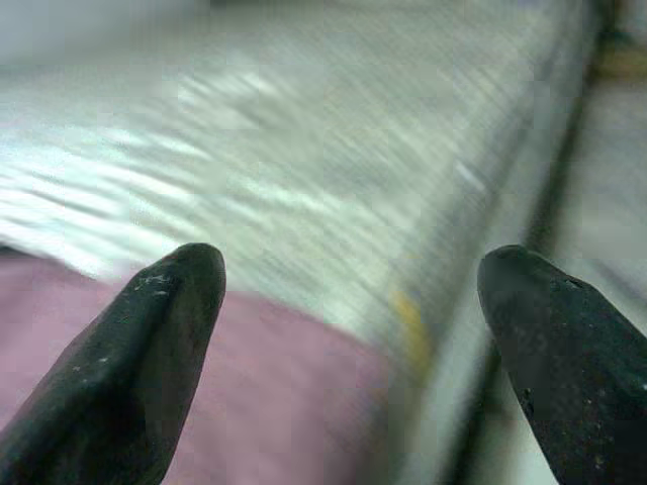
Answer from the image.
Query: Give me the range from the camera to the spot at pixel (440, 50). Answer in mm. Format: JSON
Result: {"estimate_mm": 552}
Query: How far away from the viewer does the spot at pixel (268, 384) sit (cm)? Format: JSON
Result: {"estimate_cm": 19.5}
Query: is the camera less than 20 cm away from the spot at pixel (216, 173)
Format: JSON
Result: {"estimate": false}
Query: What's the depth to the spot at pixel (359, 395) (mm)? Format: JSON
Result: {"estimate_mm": 201}
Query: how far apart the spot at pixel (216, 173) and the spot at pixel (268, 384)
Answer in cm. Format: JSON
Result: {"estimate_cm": 25.4}
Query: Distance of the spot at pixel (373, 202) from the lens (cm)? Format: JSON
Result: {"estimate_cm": 30.6}
